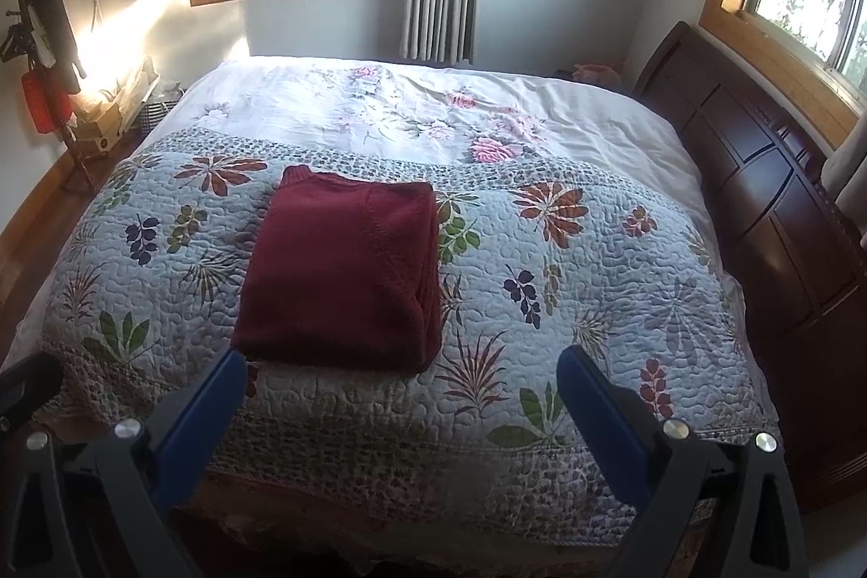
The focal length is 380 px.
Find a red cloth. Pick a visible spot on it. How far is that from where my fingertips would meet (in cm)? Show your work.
Where the fingertips would meet: at (404, 350), depth ≈ 12.9 cm
Red cloth: at (339, 288), depth ≈ 42.5 cm
Forward = object depth − fingertip depth = 42.5 − 12.9 = 29.6 cm
Right of the fingertips ≈ -7.1 cm
Down from the fingertips ≈ 1.1 cm
Straight-line distance = √(forward² + right² + down²) = √(29.6² + (-7.1)² + 1.1²) = 30.5 cm
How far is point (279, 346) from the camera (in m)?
0.407
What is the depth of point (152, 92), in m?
2.022
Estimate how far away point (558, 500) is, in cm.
38.1
